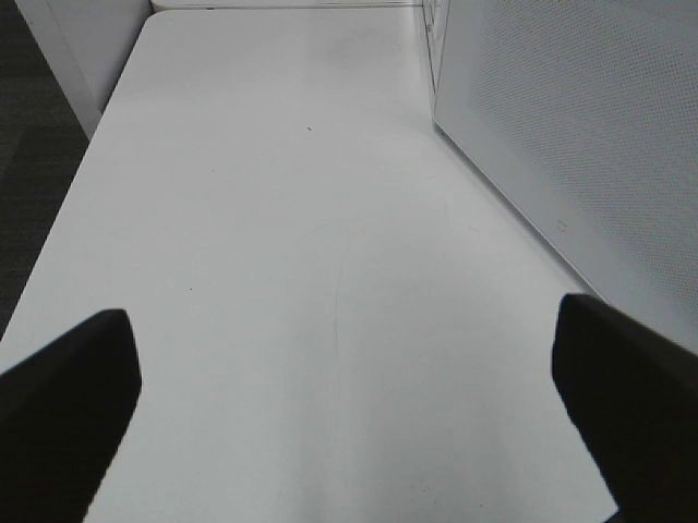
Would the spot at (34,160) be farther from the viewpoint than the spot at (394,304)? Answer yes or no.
yes
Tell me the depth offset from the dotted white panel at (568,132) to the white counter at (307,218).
approximately 99 mm
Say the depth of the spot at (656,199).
approximately 324 mm
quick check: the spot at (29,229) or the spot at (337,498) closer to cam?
the spot at (337,498)
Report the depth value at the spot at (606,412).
approximately 103 mm
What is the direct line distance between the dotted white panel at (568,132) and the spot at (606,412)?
approximately 304 mm
